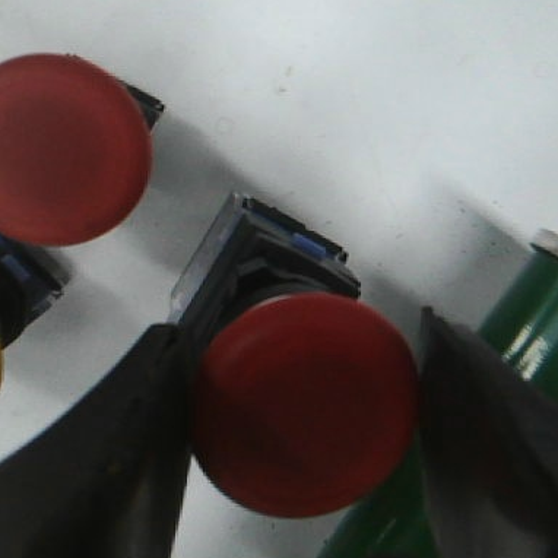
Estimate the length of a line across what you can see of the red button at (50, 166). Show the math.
True size ≈ 3.8 cm
Opposite edges: (50, 54), (50, 244)
Size in the image = 244 − 54 = 190 px
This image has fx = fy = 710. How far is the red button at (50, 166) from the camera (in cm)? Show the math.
Depth = focal length × true size / size in the image = 710 × 3.8 / 190 = 14.2 cm
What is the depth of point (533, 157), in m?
0.240
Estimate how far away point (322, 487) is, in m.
0.116
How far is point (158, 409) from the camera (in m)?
0.096
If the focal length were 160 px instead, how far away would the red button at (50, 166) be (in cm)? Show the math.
Depth = focal length × true size / size in the image = 160 × 3.8 / 190 = 3.2 cm
